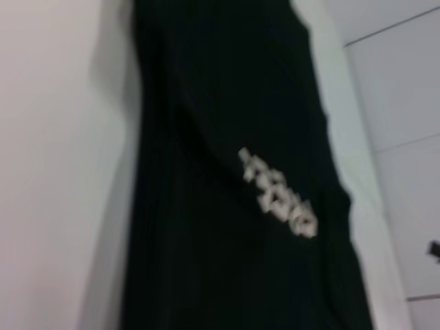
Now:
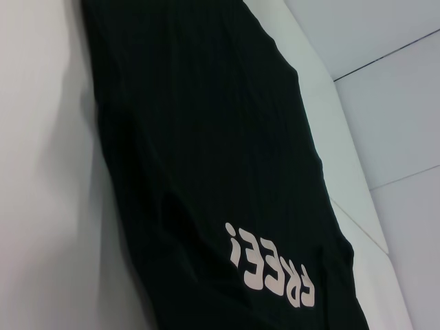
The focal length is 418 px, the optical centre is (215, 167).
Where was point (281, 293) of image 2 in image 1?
[284, 219]
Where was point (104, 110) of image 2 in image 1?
[144, 24]
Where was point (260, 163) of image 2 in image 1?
[274, 105]
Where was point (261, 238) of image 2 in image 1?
[274, 169]
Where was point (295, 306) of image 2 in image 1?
[296, 233]
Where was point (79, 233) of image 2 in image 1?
[124, 124]
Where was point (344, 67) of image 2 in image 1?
[357, 32]
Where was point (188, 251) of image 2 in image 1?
[211, 161]
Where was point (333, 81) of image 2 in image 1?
[344, 46]
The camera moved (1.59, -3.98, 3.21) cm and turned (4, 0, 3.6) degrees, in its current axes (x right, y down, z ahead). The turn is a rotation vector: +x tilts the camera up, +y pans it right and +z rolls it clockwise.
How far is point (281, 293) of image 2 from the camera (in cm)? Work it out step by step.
In image 1: (284, 219)
Lens distortion: small
Without the rotation = (284, 219) rotated by (-4, 0, -3.6) degrees = (289, 244)
Disparity in y = 244 - 293 = -49 px
Pixels from centre = 244 - 167 = 77 px
Depth = (focal length * move down - pixels from centre * move ahead) / disparity = (418 * (-3.98) - 77 * 3.21) / (-49) = (-1663.64 - 247.17) / (-49) = -1910.81 / (-49) = 39.0 cm
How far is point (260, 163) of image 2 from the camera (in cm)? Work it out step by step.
In image 1: (274, 105)
Lens distortion: small
Without the rotation = (274, 105) rotated by (-4, 0, -3.6) degrees = (270, 131)
Disparity in y = 131 - 163 = -32 px
Pixels from centre = 131 - 167 = -36 px
Depth = (focal length * move down - pixels from centre * move ahead) / disparity = (418 * (-3.98) - (-36) * 3.21) / (-32) = (-1663.64 - (-115.56)) / (-32) = -1548.08 / (-32) = 48.4 cm
